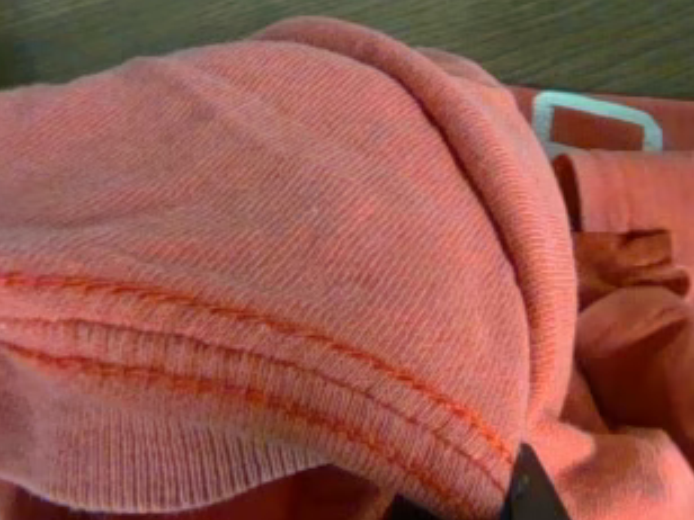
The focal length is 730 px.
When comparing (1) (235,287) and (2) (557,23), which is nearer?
(1) (235,287)

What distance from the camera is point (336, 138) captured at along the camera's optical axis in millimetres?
98

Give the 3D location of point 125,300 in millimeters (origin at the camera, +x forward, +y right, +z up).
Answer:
(87, -24, -4)

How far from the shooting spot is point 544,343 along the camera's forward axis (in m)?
0.098

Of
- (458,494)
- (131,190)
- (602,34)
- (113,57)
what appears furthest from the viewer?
(113,57)

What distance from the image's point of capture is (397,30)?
0.961 feet

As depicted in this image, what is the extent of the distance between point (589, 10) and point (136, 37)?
18.2 cm

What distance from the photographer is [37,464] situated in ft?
0.312

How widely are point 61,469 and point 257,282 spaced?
33 millimetres

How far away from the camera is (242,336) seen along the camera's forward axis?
0.084 metres

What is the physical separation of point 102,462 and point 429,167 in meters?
0.053

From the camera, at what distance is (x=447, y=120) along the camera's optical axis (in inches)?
4.09

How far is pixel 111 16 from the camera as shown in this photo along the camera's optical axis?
0.309m

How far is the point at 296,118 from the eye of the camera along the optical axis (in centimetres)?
10.0

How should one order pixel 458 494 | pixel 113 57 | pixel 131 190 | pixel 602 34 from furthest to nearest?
1. pixel 113 57
2. pixel 602 34
3. pixel 131 190
4. pixel 458 494

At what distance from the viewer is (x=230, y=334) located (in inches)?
3.34

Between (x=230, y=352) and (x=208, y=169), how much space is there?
0.081 ft

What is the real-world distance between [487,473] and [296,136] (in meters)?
0.049

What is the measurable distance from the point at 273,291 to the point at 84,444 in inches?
1.14

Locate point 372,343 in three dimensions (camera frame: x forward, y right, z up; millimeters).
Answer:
(82, 3, -9)

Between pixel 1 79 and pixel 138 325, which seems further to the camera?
pixel 1 79

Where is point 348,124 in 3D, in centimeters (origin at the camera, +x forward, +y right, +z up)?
(10.0, 0.0, 1.8)

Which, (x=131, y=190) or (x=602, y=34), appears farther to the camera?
(x=602, y=34)
